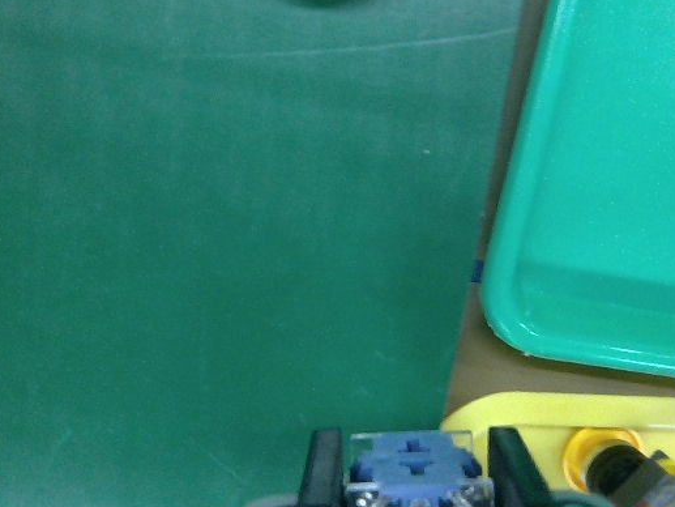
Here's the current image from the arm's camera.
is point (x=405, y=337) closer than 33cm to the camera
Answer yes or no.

yes

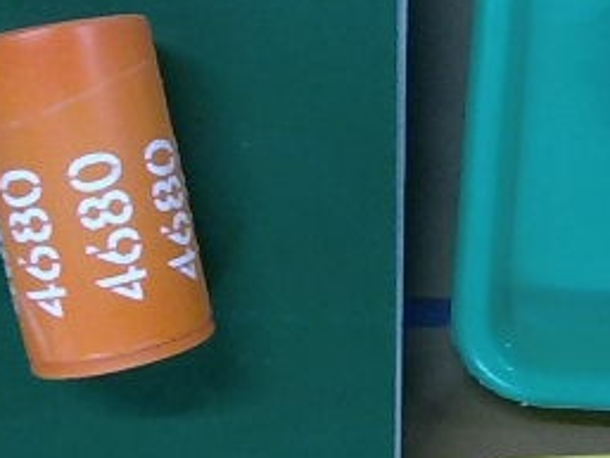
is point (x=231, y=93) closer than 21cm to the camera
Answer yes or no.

no

